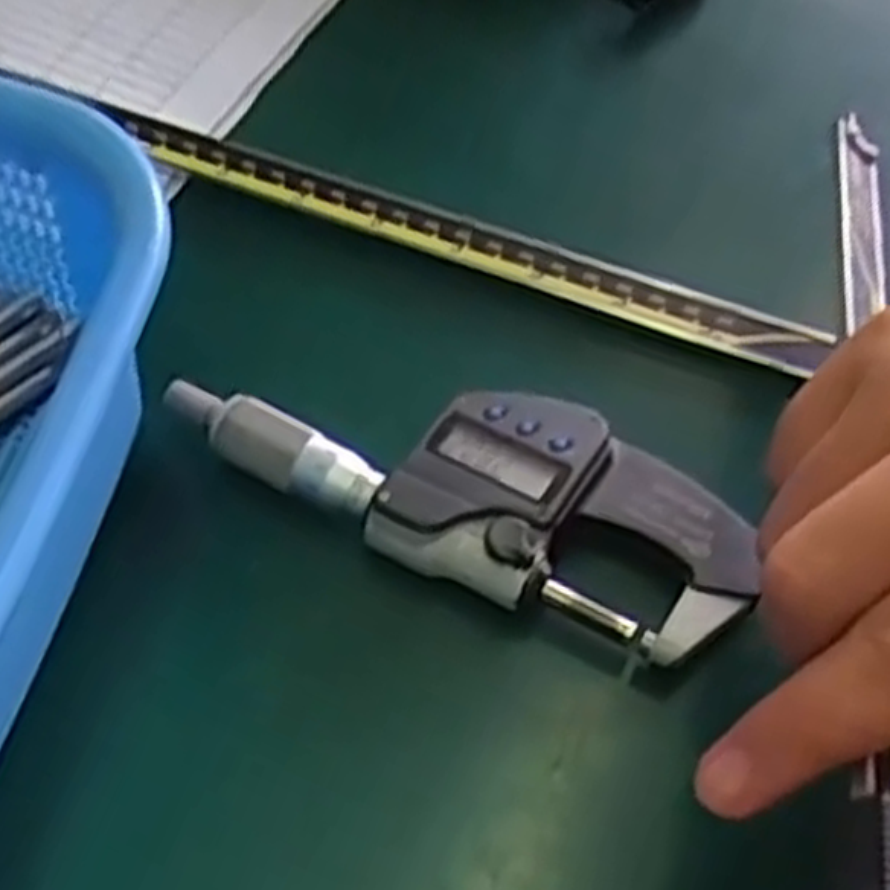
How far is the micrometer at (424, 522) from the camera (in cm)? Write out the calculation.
Edge pixels: (177, 380), (750, 608)
Real size ≈ 15.7 cm
Size in the image = √((750 - 177)² + (608 - 380)²) = 617 px
Focal length ≈ 1220 px
Distance = focal length · real size / size in the image = 1220 · 15.7 / 617 = 31.0 cm
